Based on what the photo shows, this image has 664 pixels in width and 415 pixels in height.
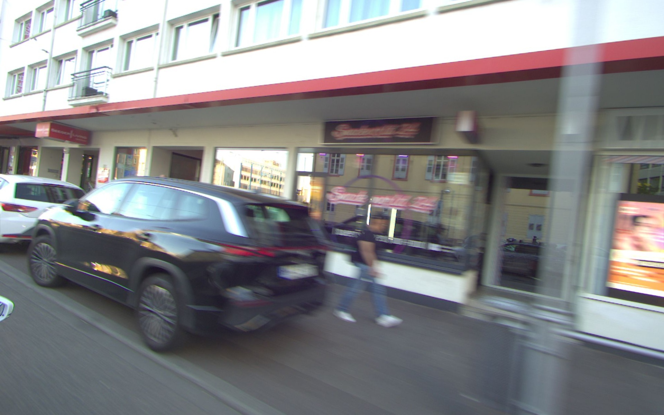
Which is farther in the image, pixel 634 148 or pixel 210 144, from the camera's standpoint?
pixel 210 144

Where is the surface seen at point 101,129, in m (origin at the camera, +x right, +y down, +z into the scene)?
(-8.36, -3.02, 12.29)

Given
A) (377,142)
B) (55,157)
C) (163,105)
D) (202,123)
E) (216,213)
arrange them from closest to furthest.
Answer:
(216,213)
(377,142)
(163,105)
(202,123)
(55,157)

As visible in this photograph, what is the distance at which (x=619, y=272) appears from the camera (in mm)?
4830

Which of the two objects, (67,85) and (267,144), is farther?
(67,85)

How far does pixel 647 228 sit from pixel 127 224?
6684 millimetres

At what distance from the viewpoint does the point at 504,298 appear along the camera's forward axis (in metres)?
6.59

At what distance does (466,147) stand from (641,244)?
277 cm

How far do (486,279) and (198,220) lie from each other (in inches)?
263

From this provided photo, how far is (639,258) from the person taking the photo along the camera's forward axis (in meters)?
4.73

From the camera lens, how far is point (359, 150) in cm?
708

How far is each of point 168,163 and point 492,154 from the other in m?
10.1

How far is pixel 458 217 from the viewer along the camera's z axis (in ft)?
92.6

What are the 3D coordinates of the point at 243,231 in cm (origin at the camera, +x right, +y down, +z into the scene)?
(-81, 12, 305)

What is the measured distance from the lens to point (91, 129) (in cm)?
1247

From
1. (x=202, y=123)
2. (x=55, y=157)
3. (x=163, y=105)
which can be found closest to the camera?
(x=163, y=105)

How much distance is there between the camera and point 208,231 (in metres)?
3.00

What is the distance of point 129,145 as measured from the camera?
1176 centimetres

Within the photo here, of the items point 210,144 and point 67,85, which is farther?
point 67,85

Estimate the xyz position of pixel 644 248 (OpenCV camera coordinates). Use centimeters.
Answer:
(430, 42, 472)

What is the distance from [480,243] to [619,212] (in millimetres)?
3234

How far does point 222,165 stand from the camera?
977 centimetres

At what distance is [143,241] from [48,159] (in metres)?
17.3
